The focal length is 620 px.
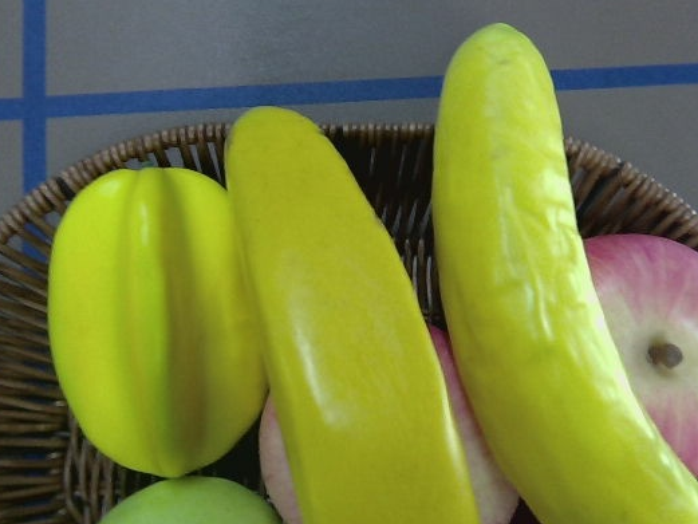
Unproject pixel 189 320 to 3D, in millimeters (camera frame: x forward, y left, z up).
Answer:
(190, 49, -18)

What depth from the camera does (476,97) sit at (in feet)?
0.626

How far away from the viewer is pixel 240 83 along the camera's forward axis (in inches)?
10.97

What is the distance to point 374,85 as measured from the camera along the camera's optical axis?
28.2 cm

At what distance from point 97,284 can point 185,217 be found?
3.3 cm

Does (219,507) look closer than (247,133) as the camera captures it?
No

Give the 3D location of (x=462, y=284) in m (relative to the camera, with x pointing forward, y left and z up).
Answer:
(0.170, -0.031, -0.006)

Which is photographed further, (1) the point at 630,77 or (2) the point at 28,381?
(1) the point at 630,77

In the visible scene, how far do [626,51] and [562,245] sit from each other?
0.173 m

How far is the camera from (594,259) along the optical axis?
19.3cm

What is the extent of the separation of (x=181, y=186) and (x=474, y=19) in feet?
0.560

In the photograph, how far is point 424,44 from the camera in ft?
0.941

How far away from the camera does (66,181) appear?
0.222 metres

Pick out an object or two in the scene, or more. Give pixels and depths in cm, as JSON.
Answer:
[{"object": "red apple", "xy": [694, 350], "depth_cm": 18.5}, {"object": "yellow starfruit", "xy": [152, 315], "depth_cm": 18.3}]

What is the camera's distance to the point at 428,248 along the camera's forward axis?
0.861 feet

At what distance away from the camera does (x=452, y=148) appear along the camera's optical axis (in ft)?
0.620

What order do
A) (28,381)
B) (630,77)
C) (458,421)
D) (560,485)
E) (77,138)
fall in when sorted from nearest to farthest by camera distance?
1. (560,485)
2. (458,421)
3. (28,381)
4. (77,138)
5. (630,77)

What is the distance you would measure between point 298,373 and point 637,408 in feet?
0.288
